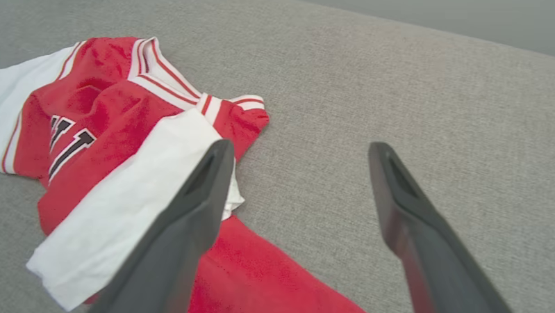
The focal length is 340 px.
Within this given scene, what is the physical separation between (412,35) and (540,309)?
11.62 inches

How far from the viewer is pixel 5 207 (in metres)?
0.284

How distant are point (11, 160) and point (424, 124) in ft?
1.167

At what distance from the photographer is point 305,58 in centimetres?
35.1

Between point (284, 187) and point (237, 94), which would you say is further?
point (237, 94)

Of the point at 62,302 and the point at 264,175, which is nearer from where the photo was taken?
the point at 62,302

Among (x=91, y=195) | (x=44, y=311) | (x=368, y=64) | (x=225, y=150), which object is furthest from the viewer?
(x=368, y=64)

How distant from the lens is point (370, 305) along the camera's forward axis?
0.748ft

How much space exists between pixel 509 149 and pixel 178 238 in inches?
11.83

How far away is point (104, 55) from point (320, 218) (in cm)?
26.6

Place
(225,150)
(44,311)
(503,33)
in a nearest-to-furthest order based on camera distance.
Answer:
(225,150)
(44,311)
(503,33)

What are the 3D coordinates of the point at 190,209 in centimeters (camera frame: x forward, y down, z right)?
(8.3, 1.2, -2.0)

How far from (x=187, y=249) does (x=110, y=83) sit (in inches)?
11.06

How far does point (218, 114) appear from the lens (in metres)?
0.273

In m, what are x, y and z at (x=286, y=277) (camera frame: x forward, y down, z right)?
(0.229, 0.077, 0.006)

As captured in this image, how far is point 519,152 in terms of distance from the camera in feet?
0.919

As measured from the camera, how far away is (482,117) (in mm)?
301

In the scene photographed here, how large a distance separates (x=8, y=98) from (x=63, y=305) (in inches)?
9.57

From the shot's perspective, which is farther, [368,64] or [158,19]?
[158,19]

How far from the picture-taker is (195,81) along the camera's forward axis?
336 mm

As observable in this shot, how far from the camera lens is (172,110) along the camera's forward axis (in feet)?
0.912

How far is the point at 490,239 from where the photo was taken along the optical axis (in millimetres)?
244

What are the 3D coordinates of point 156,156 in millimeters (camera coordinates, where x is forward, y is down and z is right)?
(236, 0, -82)
